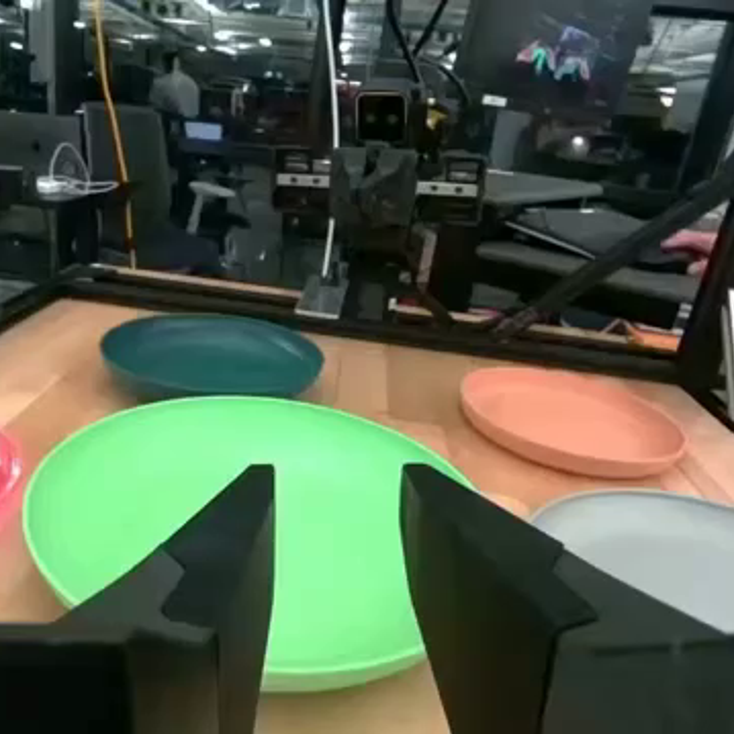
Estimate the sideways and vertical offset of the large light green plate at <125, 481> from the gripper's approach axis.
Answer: Left 101 millimeters; down 142 millimeters.
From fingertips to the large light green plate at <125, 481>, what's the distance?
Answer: About 311 millimeters.
